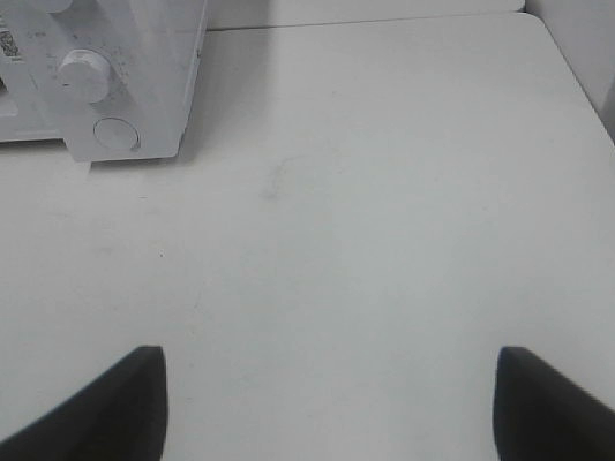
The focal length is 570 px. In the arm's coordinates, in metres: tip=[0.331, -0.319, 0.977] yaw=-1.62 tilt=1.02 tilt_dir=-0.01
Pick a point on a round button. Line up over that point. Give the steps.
Round button: pixel (115, 134)
Spot straight below the gripper: below the picture
Error right in the picture ≈ -0.190 m
Error up in the picture ≈ 0.324 m
Picture right, in the arm's axes = (cos(yaw), sin(yaw)) = (cos(-1.62), sin(-1.62)) = (-0.049, -0.999)
Picture up, in the arm's axes = (-sin(yaw), cos(yaw)) = (0.999, -0.049)
Move = error right × picture right + error up × picture up = -0.190 × (-0.049, -0.999) + 0.324 × (0.999, -0.049) = (0.333, 0.174) m
Goal = tip + move = (0.331, -0.319) + (0.333, 0.174) = (0.664, -0.145) m
Length of the move = √(0.333² + 0.174²) = 0.376 m
Lined up before moving (within 0.02 m)? 0.376 ≥ 0.02, so no
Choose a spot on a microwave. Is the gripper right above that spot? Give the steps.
Microwave: pixel (87, 65)
Spot straight below the gripper: below the picture
Error right in the picture ≈ -0.183 m
Error up in the picture ≈ 0.313 m
Picture right, in the arm's axes = (cos(yaw), sin(yaw)) = (cos(-1.62), sin(-1.62)) = (-0.049, -0.999)
Picture up, in the arm's axes = (-sin(yaw), cos(yaw)) = (0.999, -0.049)
Move = error right × picture right + error up × picture up = -0.183 × (-0.049, -0.999) + 0.313 × (0.999, -0.049) = (0.322, 0.167) m
Goal = tip + move = (0.331, -0.319) + (0.322, 0.167) = (0.653, -0.152) m
Length of the move = √(0.322² + 0.167²) = 0.363 m
Lined up (within 0.02 m)? 0.363 ≥ 0.02, so no
